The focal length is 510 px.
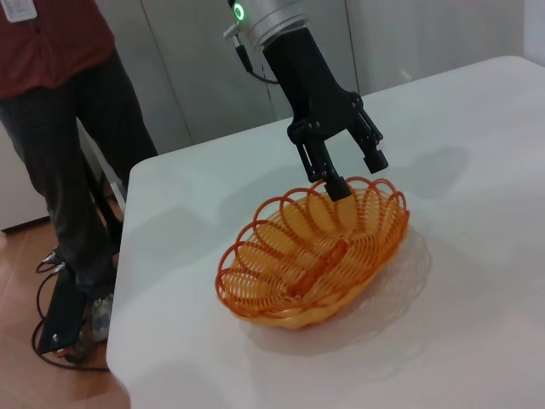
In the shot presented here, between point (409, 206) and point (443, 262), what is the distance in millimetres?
93

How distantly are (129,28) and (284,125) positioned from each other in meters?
1.35

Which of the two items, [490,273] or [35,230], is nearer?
[490,273]

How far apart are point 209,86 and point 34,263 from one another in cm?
96.2

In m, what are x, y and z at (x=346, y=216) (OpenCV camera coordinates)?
(0.063, 0.009, 0.476)

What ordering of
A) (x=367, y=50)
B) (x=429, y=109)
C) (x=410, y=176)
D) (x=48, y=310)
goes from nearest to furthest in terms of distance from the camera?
(x=410, y=176) < (x=429, y=109) < (x=48, y=310) < (x=367, y=50)

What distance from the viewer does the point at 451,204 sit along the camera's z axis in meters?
0.51

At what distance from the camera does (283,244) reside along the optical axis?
46.8cm

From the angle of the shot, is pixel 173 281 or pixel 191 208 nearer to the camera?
pixel 173 281

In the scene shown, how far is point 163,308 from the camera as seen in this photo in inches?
18.51

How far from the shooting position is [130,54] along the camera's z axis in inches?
76.14

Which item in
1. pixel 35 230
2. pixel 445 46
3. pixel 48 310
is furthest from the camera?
pixel 35 230

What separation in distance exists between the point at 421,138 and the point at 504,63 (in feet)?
0.85

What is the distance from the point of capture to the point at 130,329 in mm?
456

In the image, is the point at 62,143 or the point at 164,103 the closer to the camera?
the point at 62,143

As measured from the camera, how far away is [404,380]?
0.36 metres

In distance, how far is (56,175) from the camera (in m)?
1.43

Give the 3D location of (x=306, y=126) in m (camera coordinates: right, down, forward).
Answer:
(0.024, -0.065, 0.422)

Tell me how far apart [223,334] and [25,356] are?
139.5 cm

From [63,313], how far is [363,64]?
1379mm

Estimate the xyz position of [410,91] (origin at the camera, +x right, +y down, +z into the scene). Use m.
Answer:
(0.195, -0.170, 0.768)

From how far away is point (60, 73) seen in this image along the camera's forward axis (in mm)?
1273

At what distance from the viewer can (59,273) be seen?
174.0 centimetres
